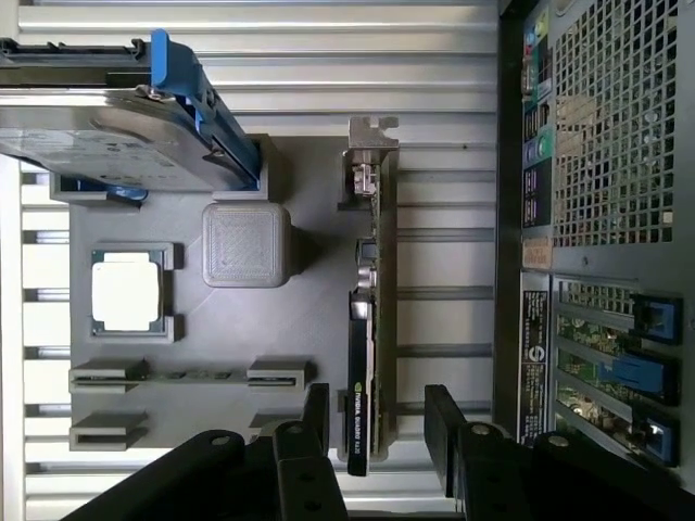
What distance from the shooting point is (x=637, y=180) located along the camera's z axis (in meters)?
0.16

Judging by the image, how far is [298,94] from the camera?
0.947 ft

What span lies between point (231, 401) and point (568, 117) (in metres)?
0.26

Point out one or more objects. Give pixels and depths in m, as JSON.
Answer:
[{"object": "gpu", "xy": [368, 315], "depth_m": 0.210}, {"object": "processor chip", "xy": [128, 294], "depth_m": 0.268}, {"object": "grey holder tray", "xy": [316, 217], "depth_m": 0.283}]

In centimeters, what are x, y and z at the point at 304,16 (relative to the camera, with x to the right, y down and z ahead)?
(-2.9, -16.8, 28.8)

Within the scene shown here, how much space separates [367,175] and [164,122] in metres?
0.09

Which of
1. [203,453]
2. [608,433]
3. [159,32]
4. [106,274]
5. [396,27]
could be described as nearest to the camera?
[203,453]

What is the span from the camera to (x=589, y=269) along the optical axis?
0.19 m

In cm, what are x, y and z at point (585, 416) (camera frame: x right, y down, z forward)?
(12.7, 8.1, 22.7)

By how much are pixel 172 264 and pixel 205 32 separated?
6.25 inches

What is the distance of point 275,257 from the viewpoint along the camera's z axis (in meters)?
0.14

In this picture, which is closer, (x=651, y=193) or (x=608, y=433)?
(x=651, y=193)

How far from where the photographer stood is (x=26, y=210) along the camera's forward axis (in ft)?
0.94

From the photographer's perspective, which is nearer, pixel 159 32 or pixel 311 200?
pixel 159 32

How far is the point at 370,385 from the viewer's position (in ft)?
0.69

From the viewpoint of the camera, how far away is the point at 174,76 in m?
0.13

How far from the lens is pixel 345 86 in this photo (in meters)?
0.29
